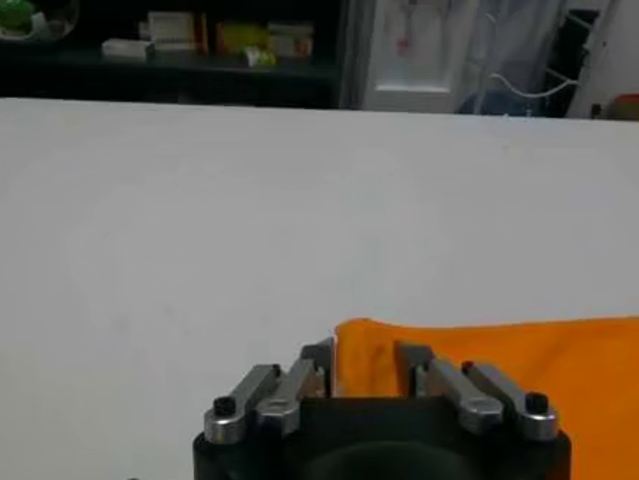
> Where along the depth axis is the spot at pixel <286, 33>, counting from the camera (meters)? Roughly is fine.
1.54
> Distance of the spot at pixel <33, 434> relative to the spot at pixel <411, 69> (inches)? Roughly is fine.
55
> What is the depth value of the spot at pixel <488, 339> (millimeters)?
241
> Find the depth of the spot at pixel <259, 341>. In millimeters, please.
235
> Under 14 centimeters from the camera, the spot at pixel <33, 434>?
no
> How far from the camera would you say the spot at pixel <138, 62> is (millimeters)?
1416
